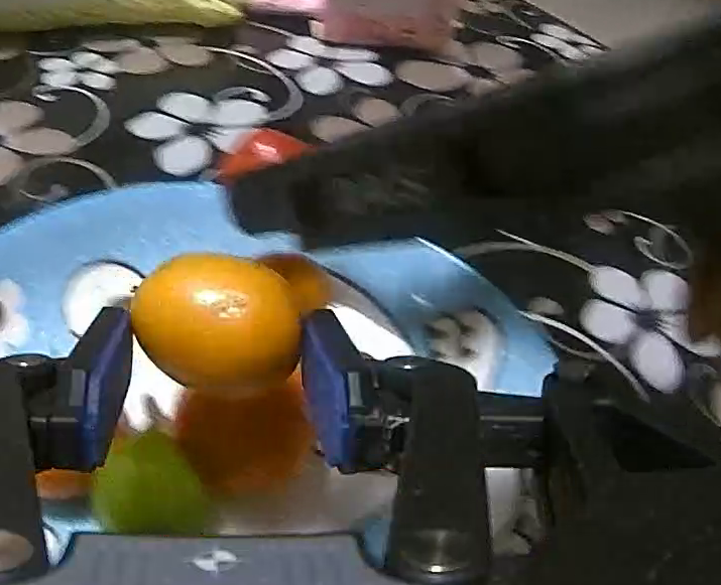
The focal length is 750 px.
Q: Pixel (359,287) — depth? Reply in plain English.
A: The range from the camera to pixel (359,287) is 27.2 cm.
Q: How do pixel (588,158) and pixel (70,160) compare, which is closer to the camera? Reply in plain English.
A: Depth-wise, of pixel (588,158) and pixel (70,160), the nearer is pixel (588,158).
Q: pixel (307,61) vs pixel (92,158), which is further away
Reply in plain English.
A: Ranking pixel (307,61) and pixel (92,158) by depth, the farther comes out as pixel (307,61).
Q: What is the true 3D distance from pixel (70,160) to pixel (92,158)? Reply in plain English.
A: The segment joining pixel (70,160) and pixel (92,158) has a length of 1.0 cm.
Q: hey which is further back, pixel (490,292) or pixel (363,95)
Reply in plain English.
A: Of pixel (490,292) and pixel (363,95), the more distant from the viewpoint is pixel (363,95).
